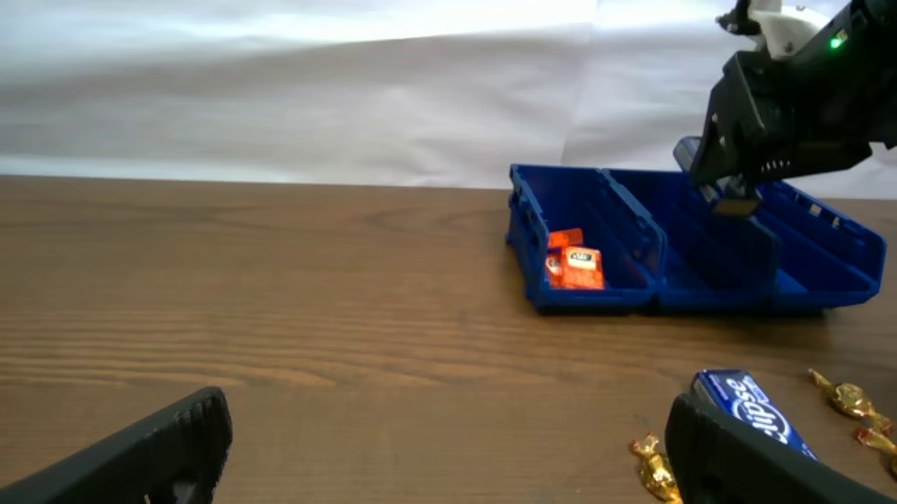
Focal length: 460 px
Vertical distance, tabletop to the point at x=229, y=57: 15.6 cm.
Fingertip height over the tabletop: 17.0 cm.
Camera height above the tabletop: 25.1 cm.
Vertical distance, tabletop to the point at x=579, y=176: 7.4 cm.
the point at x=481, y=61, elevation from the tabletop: 16.6 cm.
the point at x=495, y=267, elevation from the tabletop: 0.0 cm.
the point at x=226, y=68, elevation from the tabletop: 14.5 cm.
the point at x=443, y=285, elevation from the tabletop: 0.0 cm.
